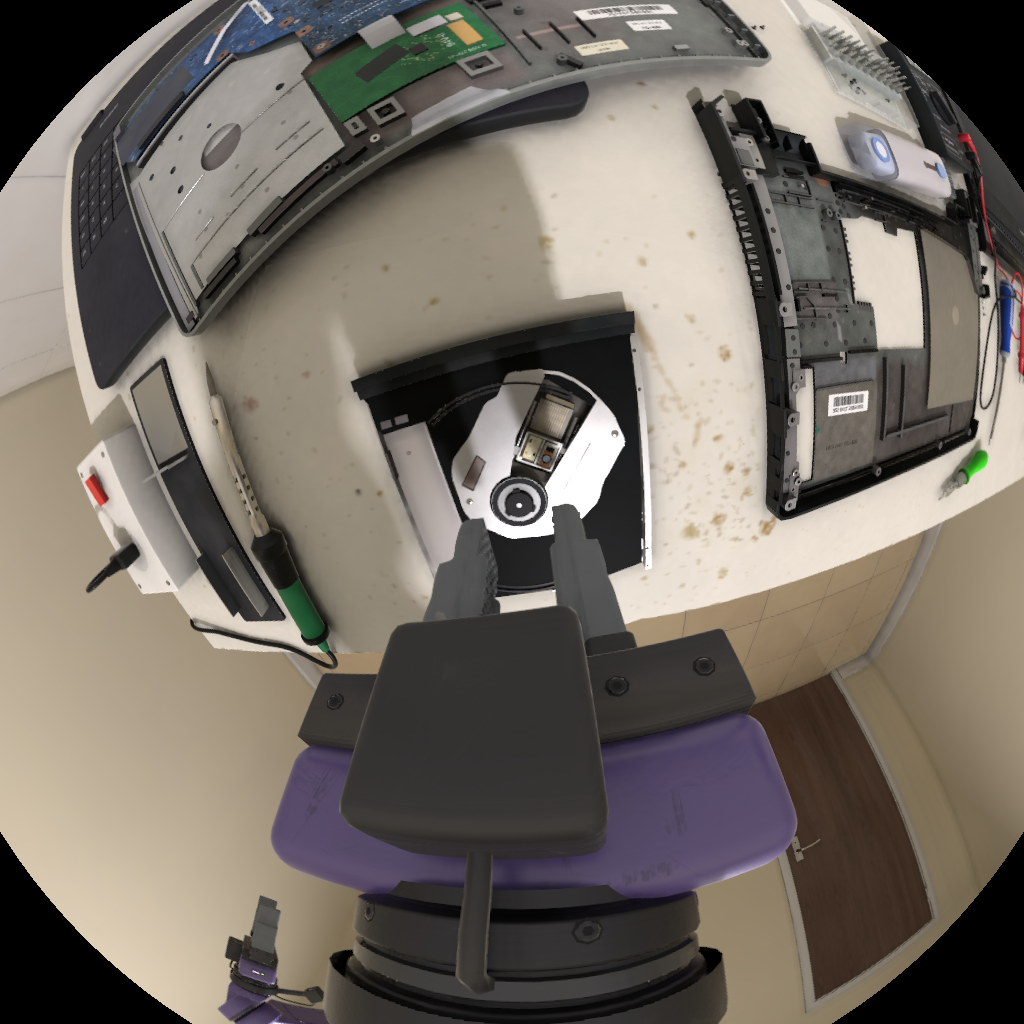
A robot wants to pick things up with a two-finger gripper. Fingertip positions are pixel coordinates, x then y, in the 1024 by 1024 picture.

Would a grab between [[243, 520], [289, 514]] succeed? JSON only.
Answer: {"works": true}

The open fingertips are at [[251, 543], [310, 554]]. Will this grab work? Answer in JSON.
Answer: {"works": true}

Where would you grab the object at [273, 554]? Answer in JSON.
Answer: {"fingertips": [[246, 518], [285, 514]]}

